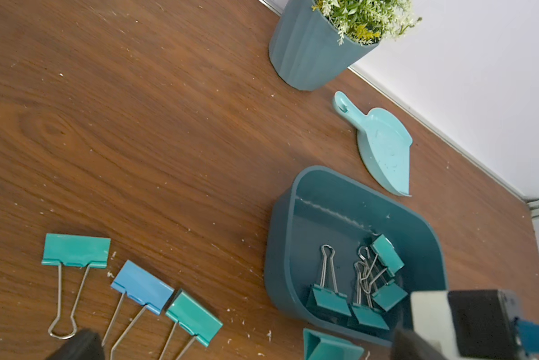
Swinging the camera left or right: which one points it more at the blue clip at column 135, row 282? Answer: Left
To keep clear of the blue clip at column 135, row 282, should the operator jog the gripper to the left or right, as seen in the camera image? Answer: Right
